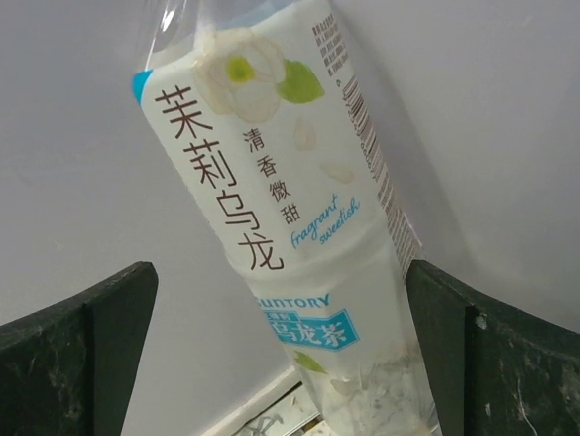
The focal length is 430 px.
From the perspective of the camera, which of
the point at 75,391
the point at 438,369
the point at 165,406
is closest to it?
the point at 75,391

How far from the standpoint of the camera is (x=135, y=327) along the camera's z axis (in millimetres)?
130

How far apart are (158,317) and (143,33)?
0.12 m

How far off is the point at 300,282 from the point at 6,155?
0.343 ft

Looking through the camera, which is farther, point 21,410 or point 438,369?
point 438,369

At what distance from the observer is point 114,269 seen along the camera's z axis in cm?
17.6

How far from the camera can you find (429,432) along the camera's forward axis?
163mm

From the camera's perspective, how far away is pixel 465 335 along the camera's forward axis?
3.86 inches

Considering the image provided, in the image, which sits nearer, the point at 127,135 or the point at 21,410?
the point at 21,410

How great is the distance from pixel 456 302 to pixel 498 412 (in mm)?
27

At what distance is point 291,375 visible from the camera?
0.24m

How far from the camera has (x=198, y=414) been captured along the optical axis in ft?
0.77

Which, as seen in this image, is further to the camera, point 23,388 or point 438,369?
point 438,369

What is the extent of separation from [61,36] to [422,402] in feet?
0.56

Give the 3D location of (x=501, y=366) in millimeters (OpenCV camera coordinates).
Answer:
(41, 29, 81)

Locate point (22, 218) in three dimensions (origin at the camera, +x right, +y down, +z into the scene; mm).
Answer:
(-94, 0, 153)

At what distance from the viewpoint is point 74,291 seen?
174 millimetres

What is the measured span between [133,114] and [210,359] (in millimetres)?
128

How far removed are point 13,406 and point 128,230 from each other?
0.10m

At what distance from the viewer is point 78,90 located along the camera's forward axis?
0.454 feet

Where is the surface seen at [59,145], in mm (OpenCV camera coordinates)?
(-77, -24, 144)

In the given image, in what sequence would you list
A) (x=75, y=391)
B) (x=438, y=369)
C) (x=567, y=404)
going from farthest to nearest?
1. (x=438, y=369)
2. (x=75, y=391)
3. (x=567, y=404)

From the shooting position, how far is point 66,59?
0.13 meters
